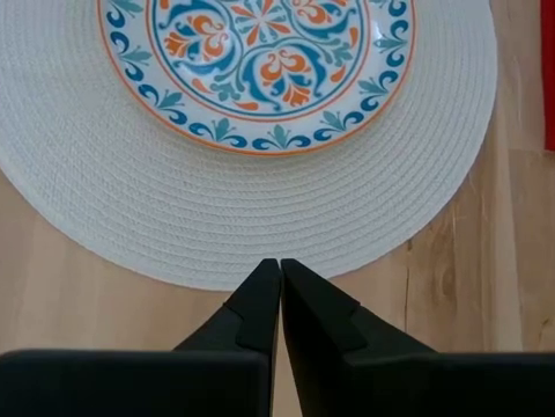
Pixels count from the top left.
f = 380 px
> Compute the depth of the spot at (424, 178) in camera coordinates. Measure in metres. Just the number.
0.255
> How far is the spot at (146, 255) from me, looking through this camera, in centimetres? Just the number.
21.5
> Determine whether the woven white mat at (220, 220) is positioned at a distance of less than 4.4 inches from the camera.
nope
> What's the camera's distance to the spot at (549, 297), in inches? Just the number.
10.1
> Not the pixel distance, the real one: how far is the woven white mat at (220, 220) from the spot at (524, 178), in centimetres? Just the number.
21.2
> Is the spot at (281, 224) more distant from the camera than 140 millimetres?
yep
